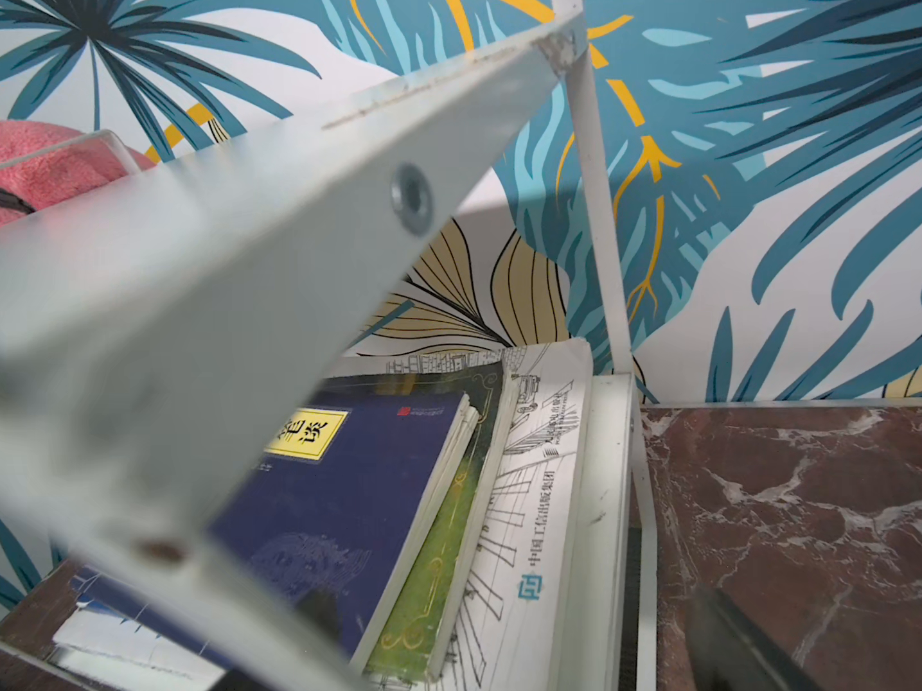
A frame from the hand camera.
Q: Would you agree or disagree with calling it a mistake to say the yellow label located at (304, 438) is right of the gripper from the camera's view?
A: Agree
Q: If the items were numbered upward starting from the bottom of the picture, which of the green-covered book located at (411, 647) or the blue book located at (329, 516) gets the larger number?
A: The blue book
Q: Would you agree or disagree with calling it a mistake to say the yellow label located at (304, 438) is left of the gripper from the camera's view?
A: Disagree
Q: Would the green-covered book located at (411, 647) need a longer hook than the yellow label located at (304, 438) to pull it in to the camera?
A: No
